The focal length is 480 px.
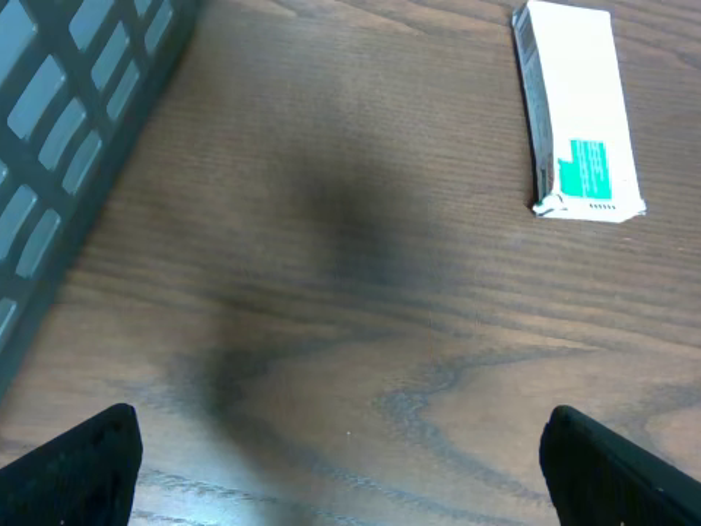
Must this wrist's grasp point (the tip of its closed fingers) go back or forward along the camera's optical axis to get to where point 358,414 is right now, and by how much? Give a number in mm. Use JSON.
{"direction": "forward", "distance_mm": 122}

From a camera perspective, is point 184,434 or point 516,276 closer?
point 184,434

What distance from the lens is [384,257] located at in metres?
0.239

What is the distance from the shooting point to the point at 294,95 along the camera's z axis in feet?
0.846

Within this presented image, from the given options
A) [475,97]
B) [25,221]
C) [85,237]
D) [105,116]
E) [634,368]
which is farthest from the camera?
[475,97]

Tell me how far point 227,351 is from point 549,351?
157 mm

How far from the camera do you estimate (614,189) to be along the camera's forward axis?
0.786 feet

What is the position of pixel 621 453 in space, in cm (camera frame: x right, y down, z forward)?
(4.1, 2.9, 7.3)

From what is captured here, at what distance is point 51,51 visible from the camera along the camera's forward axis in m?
0.140

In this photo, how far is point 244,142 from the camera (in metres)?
0.246

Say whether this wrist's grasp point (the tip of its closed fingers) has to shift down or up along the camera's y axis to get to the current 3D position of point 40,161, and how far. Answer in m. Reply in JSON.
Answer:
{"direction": "up", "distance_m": 0.067}

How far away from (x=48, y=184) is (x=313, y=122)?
0.135m

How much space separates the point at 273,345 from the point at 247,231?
5.7 centimetres

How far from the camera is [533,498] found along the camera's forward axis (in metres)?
0.217

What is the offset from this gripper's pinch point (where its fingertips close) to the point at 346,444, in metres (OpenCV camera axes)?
(0.002, 0.048, 0.118)

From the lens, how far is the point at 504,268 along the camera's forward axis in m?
0.246

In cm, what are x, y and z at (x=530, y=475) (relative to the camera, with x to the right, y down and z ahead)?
(8.3, 9.8, 22.0)

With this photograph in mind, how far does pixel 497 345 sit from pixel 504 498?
6.9 centimetres

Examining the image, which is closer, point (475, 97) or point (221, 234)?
point (221, 234)

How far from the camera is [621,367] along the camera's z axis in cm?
24.0

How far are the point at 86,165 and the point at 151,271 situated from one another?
5.7 cm

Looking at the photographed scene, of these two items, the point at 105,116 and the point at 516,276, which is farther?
the point at 516,276

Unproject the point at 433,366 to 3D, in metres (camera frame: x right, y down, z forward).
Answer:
(0.039, 0.049, 0.228)

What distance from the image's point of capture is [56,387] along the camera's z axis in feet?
0.661

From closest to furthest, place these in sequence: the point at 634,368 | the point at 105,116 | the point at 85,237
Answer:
the point at 105,116 < the point at 85,237 < the point at 634,368

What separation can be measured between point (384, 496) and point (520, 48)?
25.2 centimetres

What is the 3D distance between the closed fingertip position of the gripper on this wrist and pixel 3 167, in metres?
0.124
